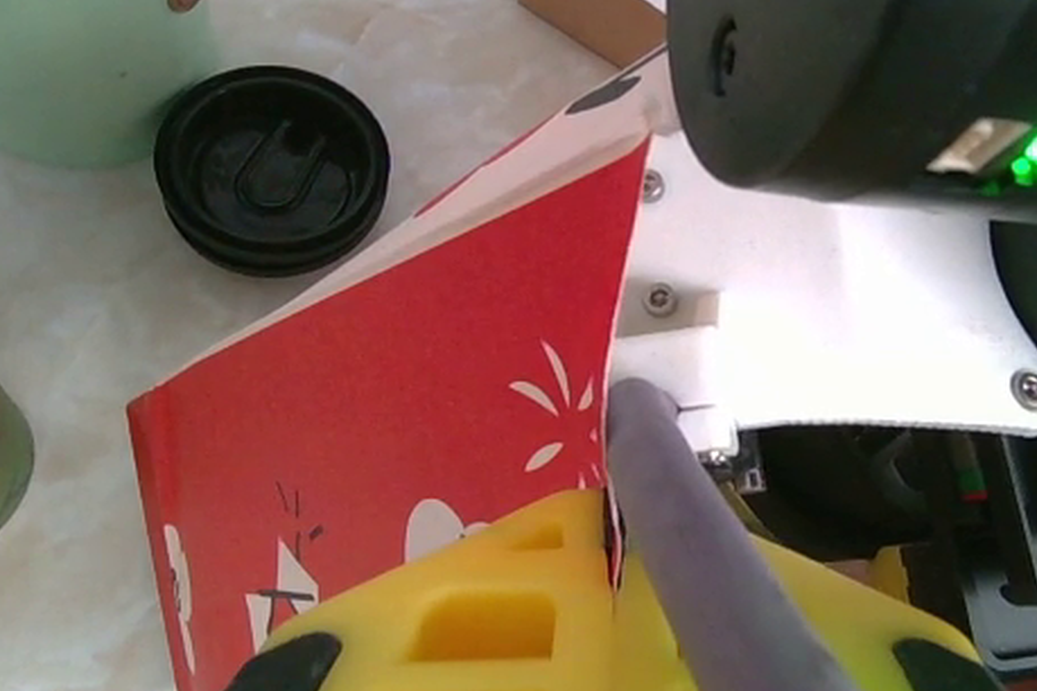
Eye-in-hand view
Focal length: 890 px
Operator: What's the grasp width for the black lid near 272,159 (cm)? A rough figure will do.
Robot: 9 cm
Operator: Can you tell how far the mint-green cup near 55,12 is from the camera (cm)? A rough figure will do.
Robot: 28 cm
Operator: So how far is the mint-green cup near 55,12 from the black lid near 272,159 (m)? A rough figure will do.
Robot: 0.11 m
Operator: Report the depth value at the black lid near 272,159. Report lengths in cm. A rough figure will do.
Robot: 38 cm
